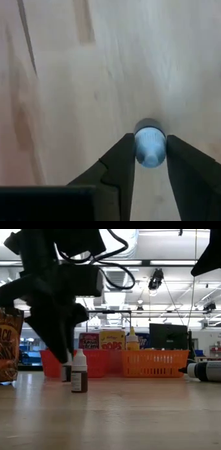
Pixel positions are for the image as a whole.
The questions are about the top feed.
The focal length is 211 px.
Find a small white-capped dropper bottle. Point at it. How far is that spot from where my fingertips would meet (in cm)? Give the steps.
Where the fingertips would meet: pixel (151, 143), depth: about 11.0 cm
Small white-capped dropper bottle: pixel (149, 142), depth: about 9.5 cm
Ahead = object depth - fingertip depth = 9.5 - 11.0 = -1.5 cm
Right of the fingertips: about -0.2 cm
Down from the fingertips: about -0.3 cm
Total distance = sqrt(ahead^2 + right^2 + down^2) = sqrt((-1.5)^2 + (-0.2)^2 + (-0.3)^2) = 1.5 cm
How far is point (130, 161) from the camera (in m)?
0.076
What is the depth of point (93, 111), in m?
0.141
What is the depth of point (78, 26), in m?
0.138
